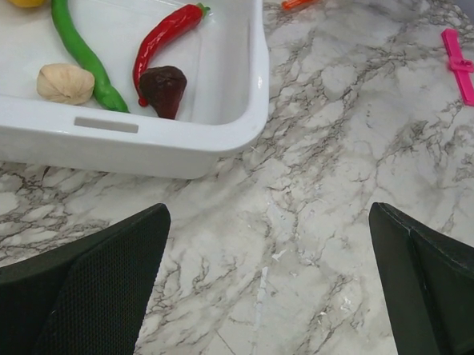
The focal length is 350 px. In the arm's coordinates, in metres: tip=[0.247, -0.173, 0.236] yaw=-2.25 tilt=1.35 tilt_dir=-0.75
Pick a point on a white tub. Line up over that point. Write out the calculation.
White tub: pixel (3, 125)
Where the gripper would land: (208, 284)
Gap right in the image ≈ -0.143 m
Gap up in the image ≈ 0.064 m
Image right, in the arm's axes = (cos(yaw), sin(yaw)) = (cos(-2.25), sin(-2.25)) = (-0.628, -0.778)
Image up, in the arm's axes = (-sin(yaw), cos(yaw)) = (0.778, -0.628)
Move = gap right × image right + gap up × image up = -0.143 × (-0.628, -0.778) + 0.064 × (0.778, -0.628) = (0.140, 0.071) m
New position = tip + move = (0.247, -0.173) + (0.140, 0.071) = (0.387, -0.102) m
Distance to move = √(0.140² + 0.071²) = 0.157 m
Lined up already (within 0.02 m)? 0.157 ≥ 0.02, so no
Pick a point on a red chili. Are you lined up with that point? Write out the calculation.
Red chili: pixel (182, 21)
Where the gripper would land: (208, 284)
Gap right in the image ≈ -0.066 m
Gap up in the image ≈ 0.303 m
Image right, in the arm's axes = (cos(yaw), sin(yaw)) = (cos(-2.25), sin(-2.25)) = (-0.628, -0.778)
Image up, in the arm's axes = (-sin(yaw), cos(yaw)) = (0.778, -0.628)
Move = gap right × image right + gap up × image up = -0.066 × (-0.628, -0.778) + 0.303 × (0.778, -0.628) = (0.277, -0.139) m
New position = tip + move = (0.247, -0.173) + (0.277, -0.139) = (0.524, -0.312) m
Distance to move = √(0.277² + (-0.139)²) = 0.310 m
Lined up (within 0.02 m)? 0.310 ≥ 0.02, so no
